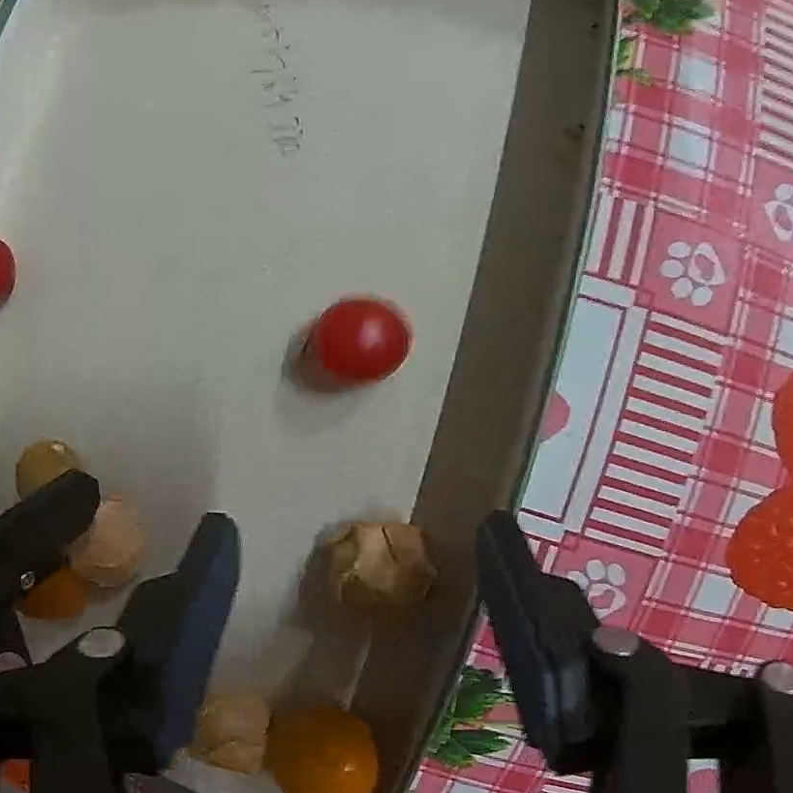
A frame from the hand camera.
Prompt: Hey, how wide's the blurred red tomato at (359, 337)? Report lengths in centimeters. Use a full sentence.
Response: The blurred red tomato at (359, 337) is approximately 2.6 cm in width.

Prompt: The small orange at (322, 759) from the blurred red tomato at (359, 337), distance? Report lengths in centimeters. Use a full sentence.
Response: distance from the small orange at (322, 759) to the blurred red tomato at (359, 337) is roughly 12.1 cm

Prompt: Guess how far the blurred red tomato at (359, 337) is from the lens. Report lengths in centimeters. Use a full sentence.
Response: Along the camera's viewing axis, the blurred red tomato at (359, 337) is 14.9 cm out.

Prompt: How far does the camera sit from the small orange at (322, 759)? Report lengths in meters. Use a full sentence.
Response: The camera sees the small orange at (322, 759) at a depth of 0.148 m.

